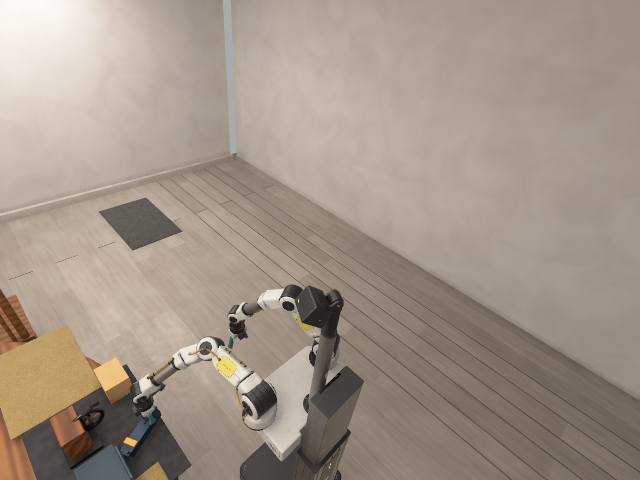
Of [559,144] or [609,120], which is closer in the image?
[609,120]

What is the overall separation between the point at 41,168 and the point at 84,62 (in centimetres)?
122.1

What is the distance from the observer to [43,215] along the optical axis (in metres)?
3.81

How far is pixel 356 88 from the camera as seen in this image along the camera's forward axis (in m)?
3.52

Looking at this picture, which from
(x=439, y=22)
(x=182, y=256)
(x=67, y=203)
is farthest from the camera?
(x=67, y=203)

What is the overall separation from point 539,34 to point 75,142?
4.49 metres

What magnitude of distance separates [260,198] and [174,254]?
1460mm

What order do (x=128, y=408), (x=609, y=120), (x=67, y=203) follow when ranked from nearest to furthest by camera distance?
(x=128, y=408), (x=609, y=120), (x=67, y=203)

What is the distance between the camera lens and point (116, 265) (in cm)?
332.7

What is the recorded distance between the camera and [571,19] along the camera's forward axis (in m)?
2.21

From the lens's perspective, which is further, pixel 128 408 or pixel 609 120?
pixel 609 120

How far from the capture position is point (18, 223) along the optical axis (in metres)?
3.65

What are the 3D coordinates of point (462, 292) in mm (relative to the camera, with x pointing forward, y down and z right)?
(3565, 548, 1487)

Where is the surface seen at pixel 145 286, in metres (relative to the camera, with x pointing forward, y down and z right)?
(3.156, 0.430, -1.612)

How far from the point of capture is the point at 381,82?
3.31 meters

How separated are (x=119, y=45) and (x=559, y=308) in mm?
5046

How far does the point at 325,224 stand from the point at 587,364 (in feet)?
9.53

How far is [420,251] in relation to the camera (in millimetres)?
3740

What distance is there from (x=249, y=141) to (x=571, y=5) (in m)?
4.01

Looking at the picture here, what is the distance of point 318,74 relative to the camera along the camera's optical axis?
3.80 m

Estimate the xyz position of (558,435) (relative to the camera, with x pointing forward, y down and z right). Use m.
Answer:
(2.476, 1.417, 1.729)

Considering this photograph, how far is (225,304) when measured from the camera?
10.148 feet
